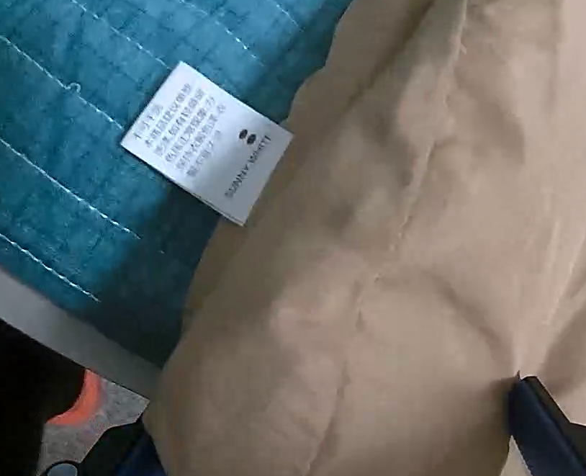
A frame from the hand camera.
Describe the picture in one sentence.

A close-up of rumpled tan fabric with a white printed tag beside it, lying over a blue quilted surface, with dark gripper parts at the bottom edge.

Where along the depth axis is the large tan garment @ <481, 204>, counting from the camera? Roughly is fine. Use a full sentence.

The depth at the large tan garment @ <481, 204> is 100 millimetres.

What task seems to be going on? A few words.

Handling a piece of tan fabric

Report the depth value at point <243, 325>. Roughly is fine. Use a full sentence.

The camera is separated from point <243, 325> by 87 millimetres.

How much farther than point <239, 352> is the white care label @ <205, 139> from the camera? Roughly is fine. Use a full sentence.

The range offset of the white care label @ <205, 139> beyond point <239, 352> is 23 millimetres.

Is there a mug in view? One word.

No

